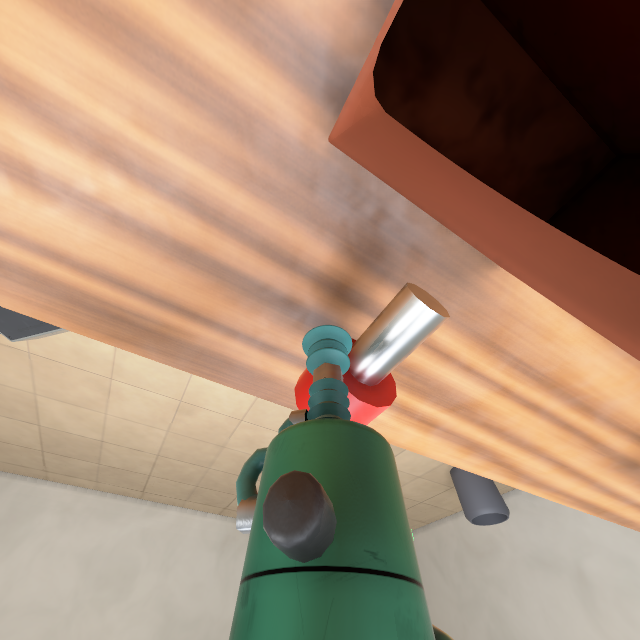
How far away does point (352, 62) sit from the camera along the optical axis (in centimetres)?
12.2

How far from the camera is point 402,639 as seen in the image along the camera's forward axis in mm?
39

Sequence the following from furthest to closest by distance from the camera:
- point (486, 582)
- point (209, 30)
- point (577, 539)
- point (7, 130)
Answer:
1. point (486, 582)
2. point (577, 539)
3. point (7, 130)
4. point (209, 30)

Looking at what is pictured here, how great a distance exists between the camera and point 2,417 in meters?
1.680

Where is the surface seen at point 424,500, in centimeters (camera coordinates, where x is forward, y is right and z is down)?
(240.7, 101.7, 175.7)

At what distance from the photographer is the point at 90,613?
73.82 inches

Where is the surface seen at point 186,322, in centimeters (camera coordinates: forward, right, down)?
(21.4, -11.6, 0.2)

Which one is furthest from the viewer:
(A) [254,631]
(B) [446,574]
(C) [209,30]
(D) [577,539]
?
(B) [446,574]

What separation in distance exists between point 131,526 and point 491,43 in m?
3.508

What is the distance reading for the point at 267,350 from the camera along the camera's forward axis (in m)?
0.232

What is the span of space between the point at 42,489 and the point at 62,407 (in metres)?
1.340

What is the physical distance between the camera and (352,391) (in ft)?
0.420

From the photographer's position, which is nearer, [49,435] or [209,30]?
[209,30]

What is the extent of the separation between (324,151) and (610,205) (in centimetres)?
16.1

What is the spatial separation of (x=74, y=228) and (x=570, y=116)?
30.9cm

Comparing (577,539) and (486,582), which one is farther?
(486,582)

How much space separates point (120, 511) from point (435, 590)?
314.8 cm

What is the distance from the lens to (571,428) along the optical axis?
30.0 cm

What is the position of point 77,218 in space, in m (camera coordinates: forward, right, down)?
(0.166, -0.163, -0.068)

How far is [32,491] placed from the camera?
2.148 meters

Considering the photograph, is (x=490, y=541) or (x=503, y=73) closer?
(x=503, y=73)

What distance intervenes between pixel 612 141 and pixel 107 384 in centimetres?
201.6

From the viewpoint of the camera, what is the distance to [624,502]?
1.392ft
